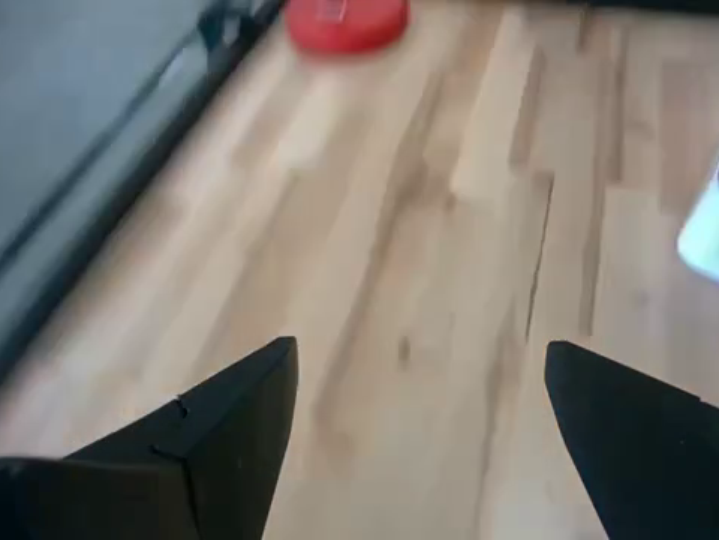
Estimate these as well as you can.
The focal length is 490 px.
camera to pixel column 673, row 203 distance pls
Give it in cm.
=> approx. 39.8 centimeters
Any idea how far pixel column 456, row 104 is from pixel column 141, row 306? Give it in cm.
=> approx. 35.2 centimeters
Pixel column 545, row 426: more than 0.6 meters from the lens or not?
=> nope
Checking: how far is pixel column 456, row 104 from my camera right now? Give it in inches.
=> approx. 19.4 inches
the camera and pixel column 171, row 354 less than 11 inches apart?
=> nope
